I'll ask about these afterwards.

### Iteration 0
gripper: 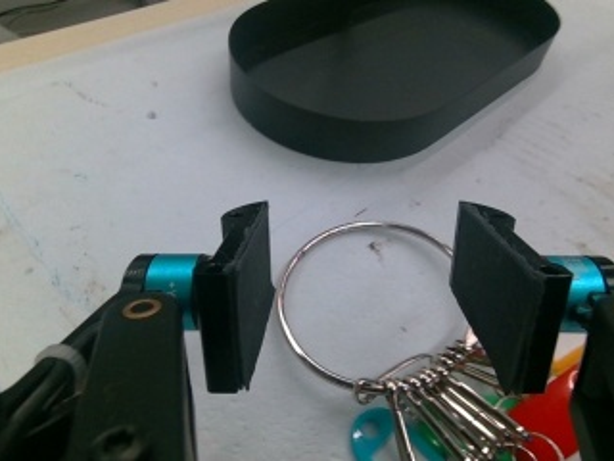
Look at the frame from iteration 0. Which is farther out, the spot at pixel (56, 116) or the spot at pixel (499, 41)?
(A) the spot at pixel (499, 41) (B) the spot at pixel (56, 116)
(A) the spot at pixel (499, 41)

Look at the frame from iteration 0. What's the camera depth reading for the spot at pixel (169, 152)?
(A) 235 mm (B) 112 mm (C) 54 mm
(A) 235 mm


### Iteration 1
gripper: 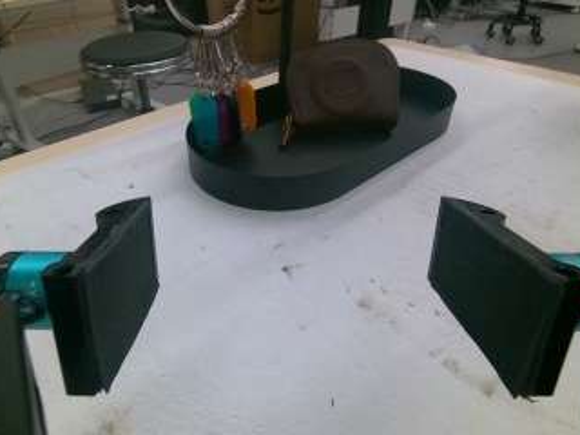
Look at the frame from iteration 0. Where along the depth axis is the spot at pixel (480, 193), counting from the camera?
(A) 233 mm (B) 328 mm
(A) 233 mm

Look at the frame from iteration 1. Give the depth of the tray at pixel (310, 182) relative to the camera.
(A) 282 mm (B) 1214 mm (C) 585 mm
(A) 282 mm

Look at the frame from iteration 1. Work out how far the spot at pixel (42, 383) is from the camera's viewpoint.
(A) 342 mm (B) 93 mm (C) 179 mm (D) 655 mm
(C) 179 mm

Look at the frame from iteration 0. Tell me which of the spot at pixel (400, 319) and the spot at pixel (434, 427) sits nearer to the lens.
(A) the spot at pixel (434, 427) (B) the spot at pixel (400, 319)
(A) the spot at pixel (434, 427)

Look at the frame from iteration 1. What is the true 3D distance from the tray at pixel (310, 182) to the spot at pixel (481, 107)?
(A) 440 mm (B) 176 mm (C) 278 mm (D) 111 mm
(C) 278 mm

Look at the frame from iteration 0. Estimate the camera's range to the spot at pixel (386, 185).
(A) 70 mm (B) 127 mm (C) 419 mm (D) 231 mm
(D) 231 mm

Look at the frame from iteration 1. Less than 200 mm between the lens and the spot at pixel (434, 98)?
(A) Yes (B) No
(B) No

